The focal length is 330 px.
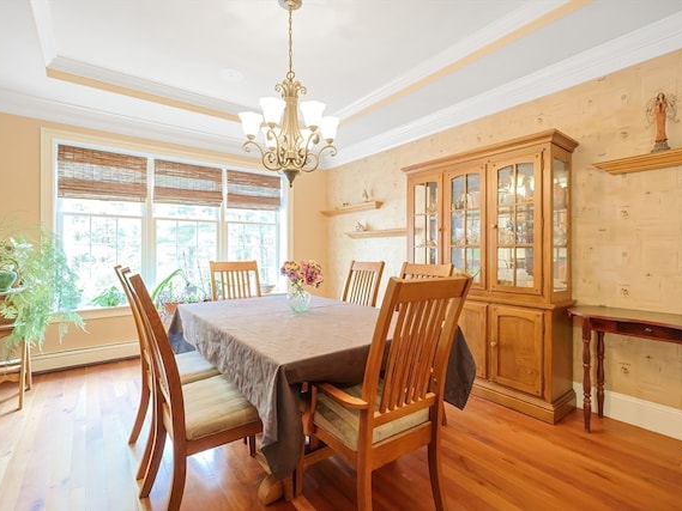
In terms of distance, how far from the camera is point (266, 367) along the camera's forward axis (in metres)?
1.31

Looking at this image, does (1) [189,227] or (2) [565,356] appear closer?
(2) [565,356]

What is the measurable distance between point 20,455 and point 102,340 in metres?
1.72

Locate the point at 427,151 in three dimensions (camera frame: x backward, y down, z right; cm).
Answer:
(-366, -114, 93)

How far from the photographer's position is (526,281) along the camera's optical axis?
2.53 m

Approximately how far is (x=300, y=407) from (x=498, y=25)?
8.72 feet

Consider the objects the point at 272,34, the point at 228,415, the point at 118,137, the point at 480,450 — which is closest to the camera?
the point at 228,415

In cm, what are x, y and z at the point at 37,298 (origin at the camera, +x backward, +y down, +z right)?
(-253, 33, -234)

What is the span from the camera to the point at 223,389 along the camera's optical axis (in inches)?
64.6

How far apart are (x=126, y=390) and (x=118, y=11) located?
2.81 metres

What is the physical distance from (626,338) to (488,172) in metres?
1.50

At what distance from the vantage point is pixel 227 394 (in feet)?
5.23

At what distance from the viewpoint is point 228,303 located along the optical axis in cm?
251

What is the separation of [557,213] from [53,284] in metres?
4.17

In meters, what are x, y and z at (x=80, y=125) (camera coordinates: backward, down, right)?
(-3.31, -1.32, -2.63)

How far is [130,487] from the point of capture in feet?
5.39

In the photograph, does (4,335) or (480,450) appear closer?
(480,450)

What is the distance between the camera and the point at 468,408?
255cm

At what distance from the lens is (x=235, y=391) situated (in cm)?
162

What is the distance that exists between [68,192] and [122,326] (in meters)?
1.48

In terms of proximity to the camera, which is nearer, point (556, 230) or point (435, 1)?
point (435, 1)

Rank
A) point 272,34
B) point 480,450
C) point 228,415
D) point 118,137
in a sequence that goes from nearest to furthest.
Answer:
point 228,415, point 480,450, point 272,34, point 118,137

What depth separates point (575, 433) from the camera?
2.20 m
